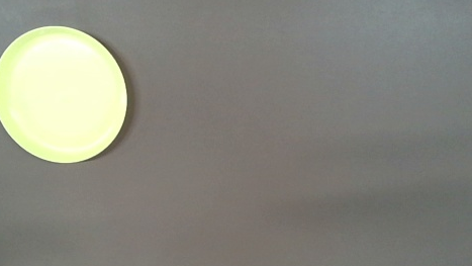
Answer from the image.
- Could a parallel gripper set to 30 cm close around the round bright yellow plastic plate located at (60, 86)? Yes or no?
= Yes
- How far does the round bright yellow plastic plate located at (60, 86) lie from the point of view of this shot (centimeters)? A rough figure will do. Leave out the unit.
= 54
